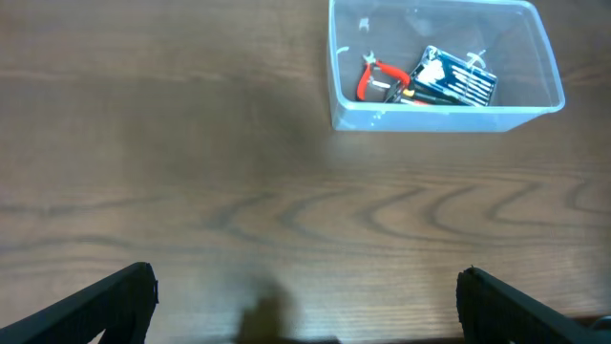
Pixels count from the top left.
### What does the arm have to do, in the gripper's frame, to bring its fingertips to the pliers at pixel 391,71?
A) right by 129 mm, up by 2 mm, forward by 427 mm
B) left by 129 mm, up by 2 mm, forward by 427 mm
A)

